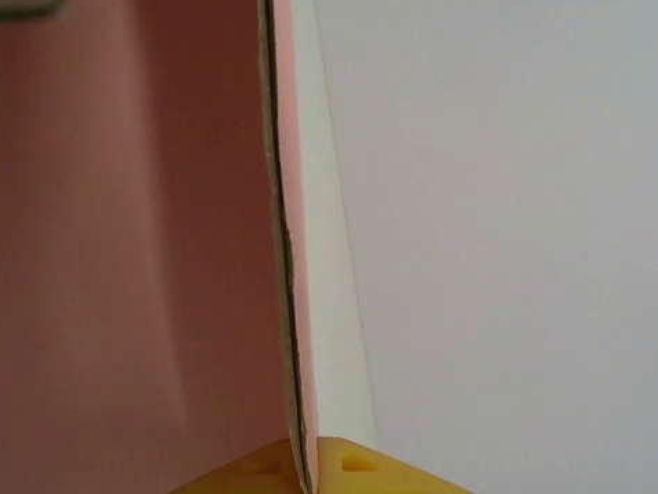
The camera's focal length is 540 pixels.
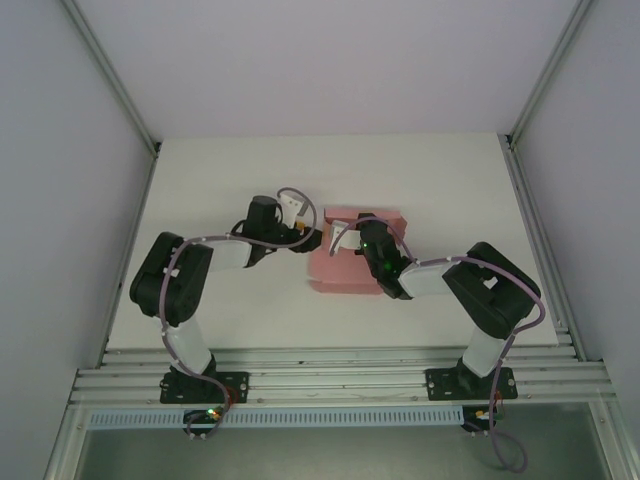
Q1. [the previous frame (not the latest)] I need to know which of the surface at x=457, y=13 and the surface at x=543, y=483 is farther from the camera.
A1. The surface at x=543, y=483.

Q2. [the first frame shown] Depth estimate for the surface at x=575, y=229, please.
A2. 42.9 centimeters.

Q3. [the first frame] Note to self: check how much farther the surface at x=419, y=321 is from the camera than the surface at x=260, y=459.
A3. 40.6 centimeters.

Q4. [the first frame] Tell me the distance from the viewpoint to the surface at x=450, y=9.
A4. 40.5 centimeters.

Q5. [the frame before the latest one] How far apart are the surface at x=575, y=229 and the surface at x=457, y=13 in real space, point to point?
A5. 18.7 centimeters.

